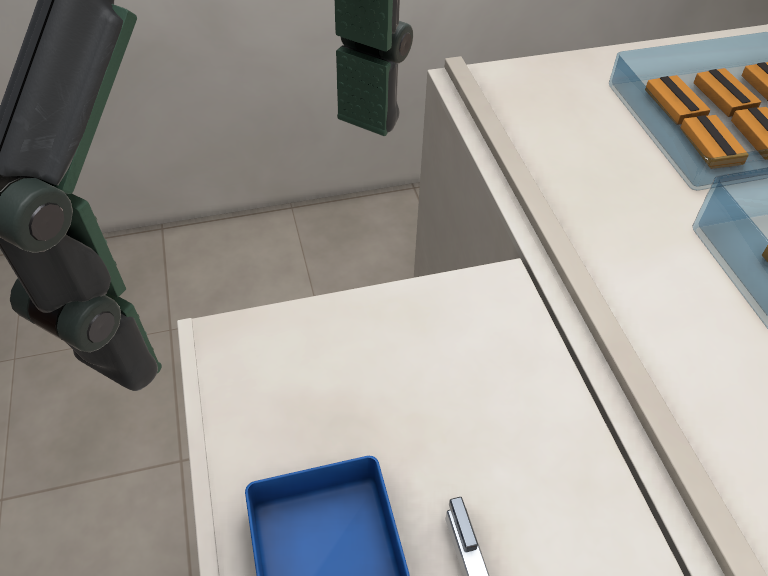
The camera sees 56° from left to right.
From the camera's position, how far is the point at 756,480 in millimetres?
749

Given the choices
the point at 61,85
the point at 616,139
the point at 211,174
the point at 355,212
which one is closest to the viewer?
the point at 61,85

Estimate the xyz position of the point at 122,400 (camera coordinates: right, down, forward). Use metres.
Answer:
(-0.590, 0.254, 1.635)

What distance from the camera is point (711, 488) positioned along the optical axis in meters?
0.72

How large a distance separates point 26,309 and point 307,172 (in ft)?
6.02

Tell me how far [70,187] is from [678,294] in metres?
0.87

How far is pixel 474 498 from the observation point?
0.73 m

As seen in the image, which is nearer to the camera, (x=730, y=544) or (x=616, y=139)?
(x=730, y=544)

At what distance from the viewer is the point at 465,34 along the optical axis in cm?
179.7

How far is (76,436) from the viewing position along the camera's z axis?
5.165 feet

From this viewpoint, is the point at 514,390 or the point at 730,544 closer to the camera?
the point at 730,544

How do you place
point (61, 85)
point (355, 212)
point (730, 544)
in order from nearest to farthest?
1. point (61, 85)
2. point (730, 544)
3. point (355, 212)

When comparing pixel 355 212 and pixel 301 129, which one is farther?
pixel 355 212

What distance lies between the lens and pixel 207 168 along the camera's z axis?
1903 millimetres

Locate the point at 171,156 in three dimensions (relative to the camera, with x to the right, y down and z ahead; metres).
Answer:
(-0.542, -0.336, 1.847)

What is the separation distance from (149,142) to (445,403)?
128.7cm

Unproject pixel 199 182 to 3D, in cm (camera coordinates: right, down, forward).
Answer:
(-49.2, -28.1, 193.1)

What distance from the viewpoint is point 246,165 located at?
192.8cm

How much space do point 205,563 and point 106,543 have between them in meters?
0.86

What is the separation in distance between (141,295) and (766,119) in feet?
4.70

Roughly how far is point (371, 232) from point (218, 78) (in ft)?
1.86

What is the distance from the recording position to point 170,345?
1.74m

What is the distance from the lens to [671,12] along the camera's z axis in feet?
6.25
